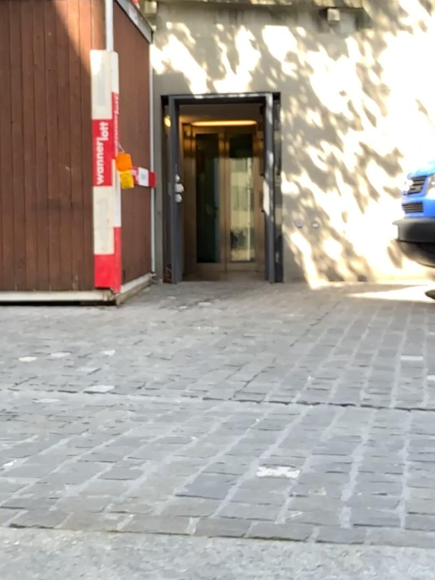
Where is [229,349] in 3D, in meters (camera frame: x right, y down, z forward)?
(0.06, 0.29, 4.28)

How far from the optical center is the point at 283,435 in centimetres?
247

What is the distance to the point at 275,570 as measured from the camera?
141 centimetres

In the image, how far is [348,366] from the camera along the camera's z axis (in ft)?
12.7

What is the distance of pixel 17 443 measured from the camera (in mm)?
2357

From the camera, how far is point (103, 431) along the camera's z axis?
99.1 inches

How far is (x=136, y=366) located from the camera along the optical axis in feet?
12.5

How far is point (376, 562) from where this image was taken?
1.44 meters

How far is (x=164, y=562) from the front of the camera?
1459mm

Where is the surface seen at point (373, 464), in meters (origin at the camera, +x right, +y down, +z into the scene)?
(0.37, 0.41, 2.12)

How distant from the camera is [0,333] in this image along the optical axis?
4.89 meters
